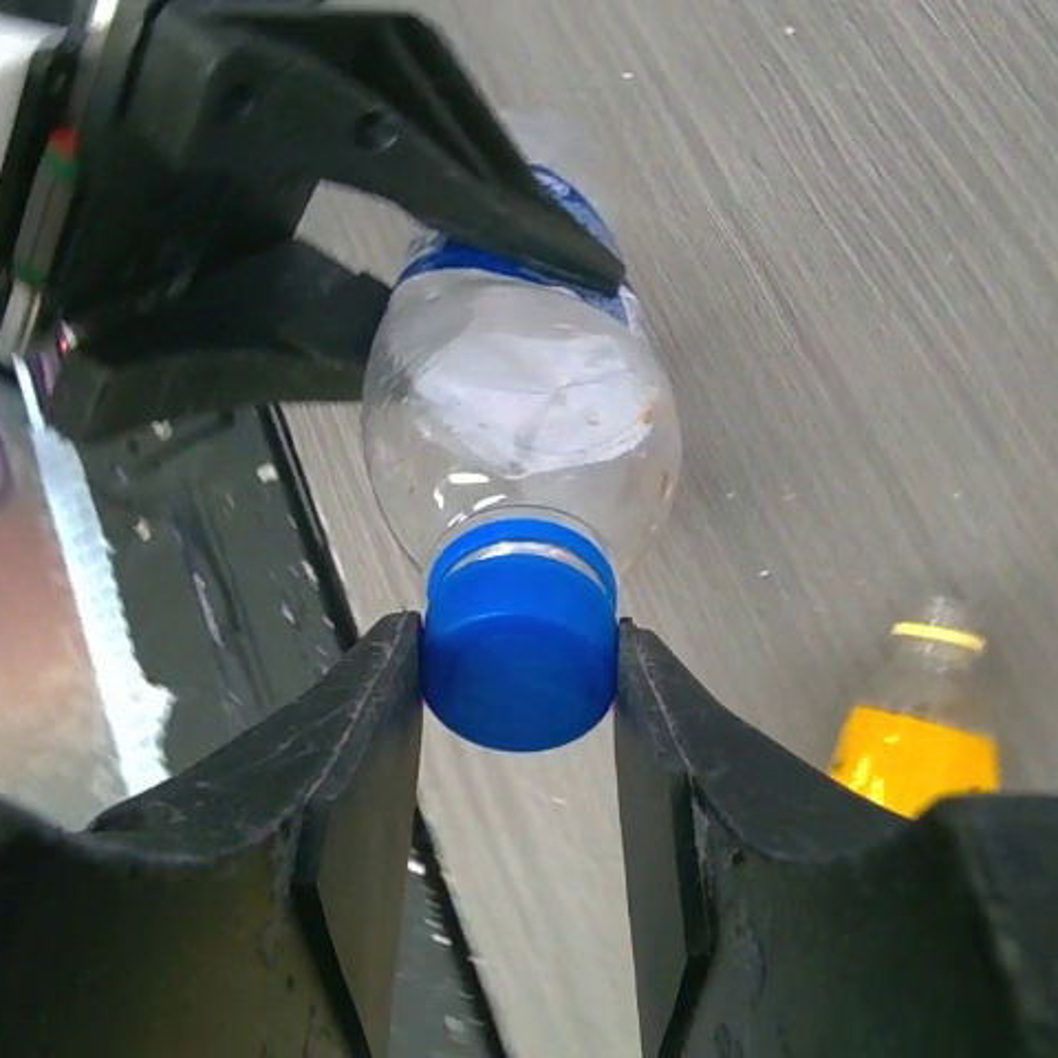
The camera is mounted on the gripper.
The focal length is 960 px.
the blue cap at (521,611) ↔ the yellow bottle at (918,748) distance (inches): 9.1
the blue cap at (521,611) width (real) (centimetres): 2.6
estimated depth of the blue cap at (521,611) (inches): 5.0
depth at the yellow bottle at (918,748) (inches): 12.2
